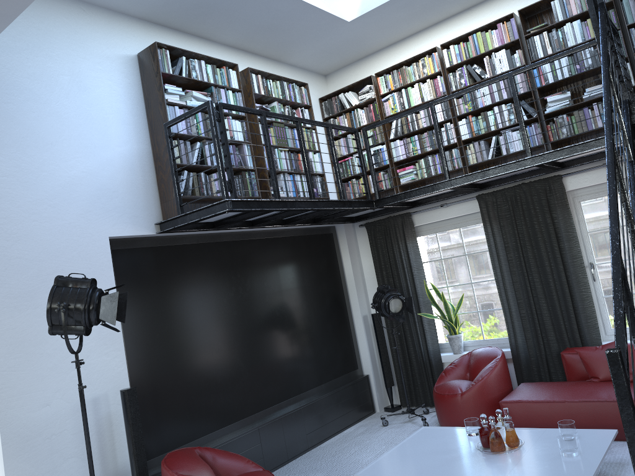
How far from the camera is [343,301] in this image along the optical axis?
23.1 ft

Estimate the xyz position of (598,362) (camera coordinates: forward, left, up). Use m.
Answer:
(5.09, -2.60, -1.36)

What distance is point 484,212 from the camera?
6224 mm

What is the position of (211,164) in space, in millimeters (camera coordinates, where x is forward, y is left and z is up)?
(5248, 1010, 491)

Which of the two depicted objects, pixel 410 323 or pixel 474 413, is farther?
pixel 410 323

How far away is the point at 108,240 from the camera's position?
14.8 feet

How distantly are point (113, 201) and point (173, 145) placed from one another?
2.26 ft

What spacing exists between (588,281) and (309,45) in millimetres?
4101

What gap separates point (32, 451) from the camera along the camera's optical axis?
3733 millimetres

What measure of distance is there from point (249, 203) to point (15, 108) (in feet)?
6.25

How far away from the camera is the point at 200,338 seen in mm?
5166

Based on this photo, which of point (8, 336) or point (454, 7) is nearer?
point (8, 336)

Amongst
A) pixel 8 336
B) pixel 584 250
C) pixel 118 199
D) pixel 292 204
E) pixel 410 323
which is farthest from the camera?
pixel 410 323

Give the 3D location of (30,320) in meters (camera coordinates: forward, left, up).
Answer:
(3.91, 2.04, -0.74)

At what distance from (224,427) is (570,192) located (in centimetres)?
428

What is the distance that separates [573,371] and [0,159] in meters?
5.37

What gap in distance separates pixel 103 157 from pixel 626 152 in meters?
3.88

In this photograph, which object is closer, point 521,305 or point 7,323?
point 7,323

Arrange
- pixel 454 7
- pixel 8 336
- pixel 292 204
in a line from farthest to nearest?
1. pixel 454 7
2. pixel 292 204
3. pixel 8 336

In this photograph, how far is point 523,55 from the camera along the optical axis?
5.74m

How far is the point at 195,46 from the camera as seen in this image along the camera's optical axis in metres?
5.79

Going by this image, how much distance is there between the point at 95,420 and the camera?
411cm

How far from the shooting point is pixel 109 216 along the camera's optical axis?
15.0 feet
